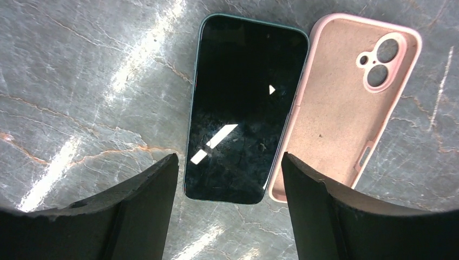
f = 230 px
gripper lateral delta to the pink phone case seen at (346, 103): 9.0 centimetres to the right
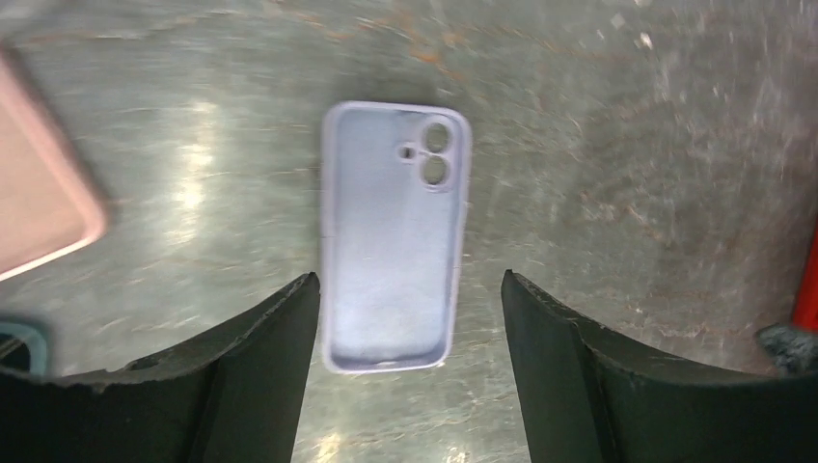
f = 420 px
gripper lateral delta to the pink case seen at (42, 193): 17.0 centimetres to the left
